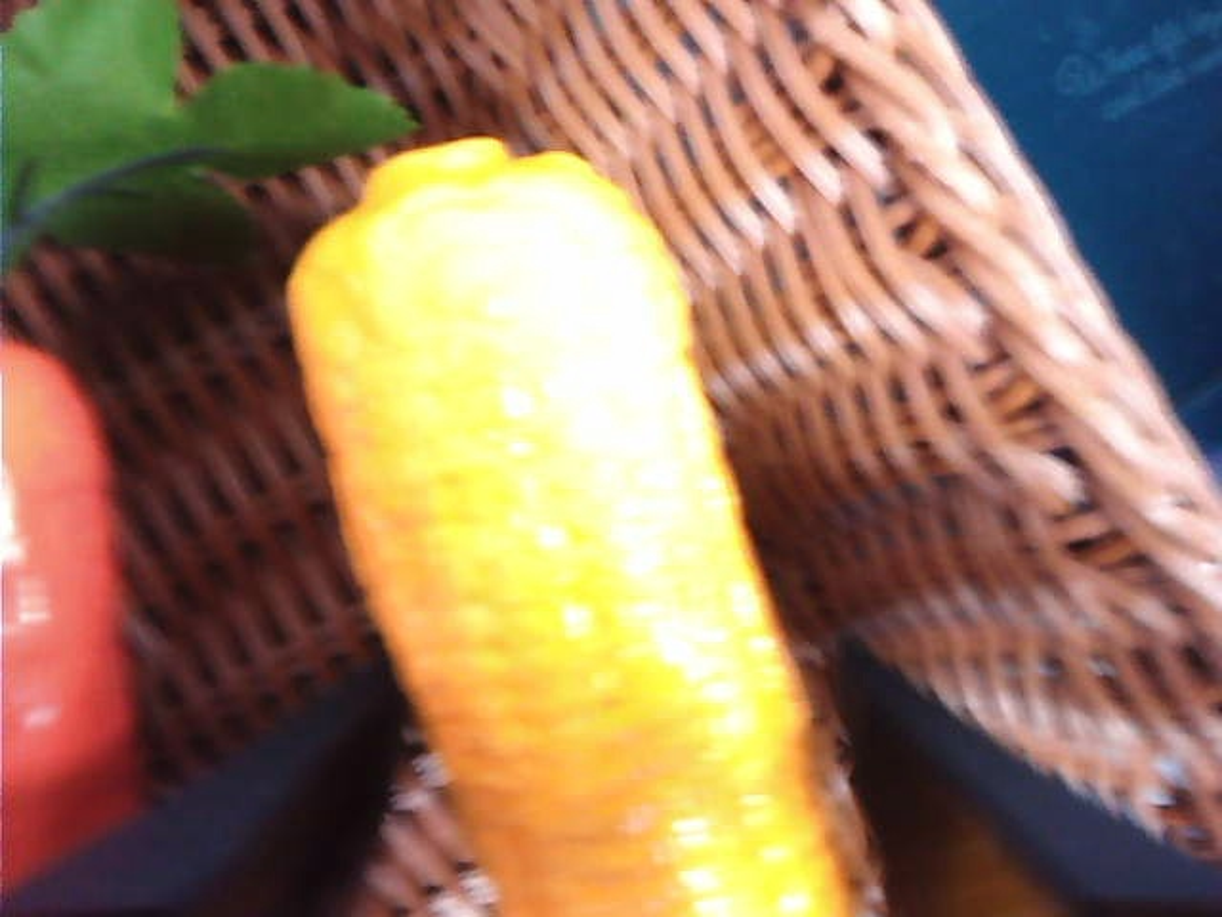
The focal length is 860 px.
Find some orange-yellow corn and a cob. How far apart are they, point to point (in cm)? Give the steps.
Orange-yellow corn: at (556, 575), depth: about 9.0 cm
Cob: at (621, 669), depth: about 9.2 cm
Gap in the image plane: about 1.2 cm
Depth gap = 9.2 - 9.0 = 0.2 cm
Distance = sqrt(gap in the image plane^2 + depth gap^2) = sqrt(1.2^2 + 0.2^2) = 1.2 cm
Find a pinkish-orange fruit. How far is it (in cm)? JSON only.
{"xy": [48, 612], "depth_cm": 9.4}
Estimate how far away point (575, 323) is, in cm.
9.0
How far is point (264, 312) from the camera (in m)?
0.13
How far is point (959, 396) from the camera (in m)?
0.11
